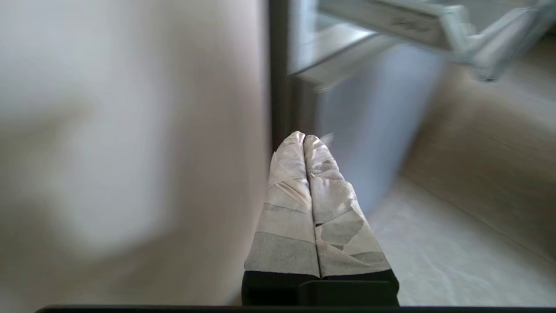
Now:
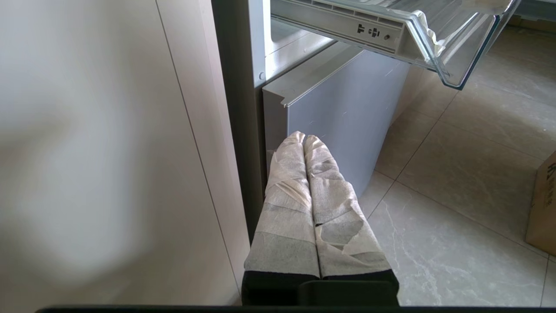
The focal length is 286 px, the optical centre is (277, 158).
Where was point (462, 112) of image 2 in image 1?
[495, 121]
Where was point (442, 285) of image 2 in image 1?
[459, 292]
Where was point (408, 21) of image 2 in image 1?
[444, 15]
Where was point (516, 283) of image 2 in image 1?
[541, 299]
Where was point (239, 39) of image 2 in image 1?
[281, 27]
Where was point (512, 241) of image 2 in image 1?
[540, 256]
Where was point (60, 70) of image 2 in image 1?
[133, 42]
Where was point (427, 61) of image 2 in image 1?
[462, 53]
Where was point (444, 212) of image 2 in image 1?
[467, 221]
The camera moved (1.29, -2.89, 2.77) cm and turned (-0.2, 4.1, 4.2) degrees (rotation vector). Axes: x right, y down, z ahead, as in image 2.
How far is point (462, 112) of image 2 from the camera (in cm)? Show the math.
Match in image 1: (495, 121)
Lens distortion: small
Corrected for the turn = (495, 121) rotated by (0.2, -4.1, -4.2) degrees = (461, 107)
Shift in y = 107 − 112 = -5 px, too small to triangulate
Depth ≈ 164.2 cm
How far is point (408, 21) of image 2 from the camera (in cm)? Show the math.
Match in image 1: (444, 15)
Lens distortion: small
Corrected for the turn = (444, 15) rotated by (0.2, -4.1, -4.2) degrees = (408, 8)
Shift in y = 8 − 21 = -13 px
Pixels from centre = 8 − 158 = -150 px
Depth = (focal length × move down − pixels from centre × move ahead) / shift = (286 × (-2.89) − (-150) × 2.77) / (-13) = (-826.54 − (-415.5)) / (-13) = -411.04 / (-13) = 31.6 cm
